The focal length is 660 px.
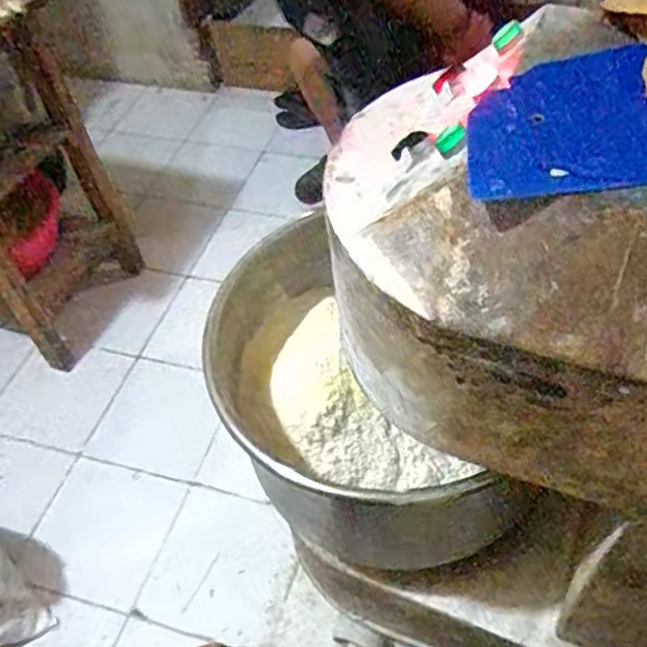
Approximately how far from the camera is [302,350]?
3.366 feet

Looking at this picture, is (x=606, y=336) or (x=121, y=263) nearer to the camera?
(x=606, y=336)

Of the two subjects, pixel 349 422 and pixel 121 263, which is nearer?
pixel 349 422

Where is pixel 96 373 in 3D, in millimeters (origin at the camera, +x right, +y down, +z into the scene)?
(-597, 134, 1785)

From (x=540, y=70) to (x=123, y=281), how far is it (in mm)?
1590

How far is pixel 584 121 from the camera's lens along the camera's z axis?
19.98 inches

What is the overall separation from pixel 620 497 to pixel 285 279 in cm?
63.1

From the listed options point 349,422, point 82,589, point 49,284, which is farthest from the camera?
point 49,284

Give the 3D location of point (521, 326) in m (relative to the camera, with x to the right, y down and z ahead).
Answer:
(0.150, 0.002, 0.493)

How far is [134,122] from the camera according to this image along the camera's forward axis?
8.577ft

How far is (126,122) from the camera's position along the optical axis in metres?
2.637

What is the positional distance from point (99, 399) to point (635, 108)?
1.530 metres

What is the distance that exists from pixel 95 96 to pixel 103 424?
150.5cm

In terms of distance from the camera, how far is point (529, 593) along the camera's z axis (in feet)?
3.160

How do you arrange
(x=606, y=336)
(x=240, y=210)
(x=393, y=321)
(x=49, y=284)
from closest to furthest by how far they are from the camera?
(x=606, y=336) < (x=393, y=321) < (x=49, y=284) < (x=240, y=210)

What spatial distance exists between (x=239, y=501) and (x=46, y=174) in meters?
0.930

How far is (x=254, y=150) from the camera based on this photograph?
100.36 inches

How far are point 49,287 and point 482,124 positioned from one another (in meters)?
1.546

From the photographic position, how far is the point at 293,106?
8.276 feet

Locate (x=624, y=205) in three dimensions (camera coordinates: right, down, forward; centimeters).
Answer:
(21.0, -8.2, 45.4)

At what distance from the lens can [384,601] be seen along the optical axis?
123.1cm

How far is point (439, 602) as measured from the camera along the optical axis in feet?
3.259

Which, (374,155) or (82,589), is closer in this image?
(374,155)
